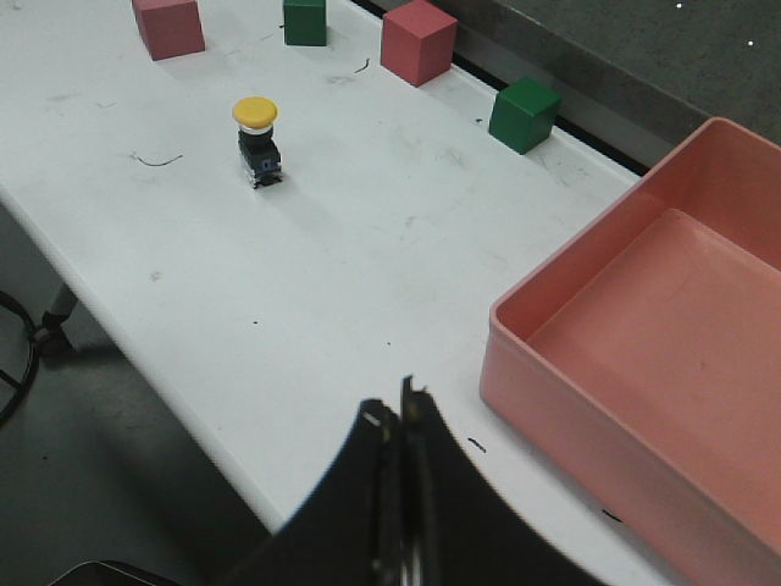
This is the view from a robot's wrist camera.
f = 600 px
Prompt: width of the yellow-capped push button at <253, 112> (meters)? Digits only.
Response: 0.04

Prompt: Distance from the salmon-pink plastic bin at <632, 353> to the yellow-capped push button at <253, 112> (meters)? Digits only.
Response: 0.37

